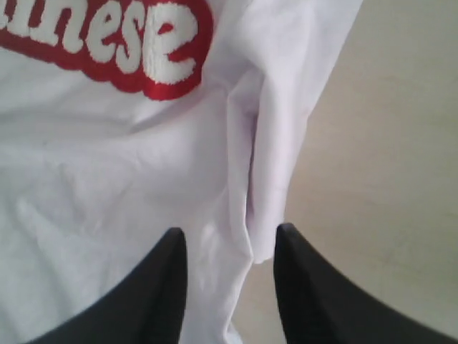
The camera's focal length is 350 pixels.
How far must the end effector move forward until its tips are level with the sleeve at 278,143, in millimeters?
101 mm from the fingertips.
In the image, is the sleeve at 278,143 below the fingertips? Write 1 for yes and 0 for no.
0.
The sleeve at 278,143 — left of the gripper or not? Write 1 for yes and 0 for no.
0
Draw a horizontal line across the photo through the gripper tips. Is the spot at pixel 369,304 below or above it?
In the photo, the spot at pixel 369,304 is below the gripper tips.
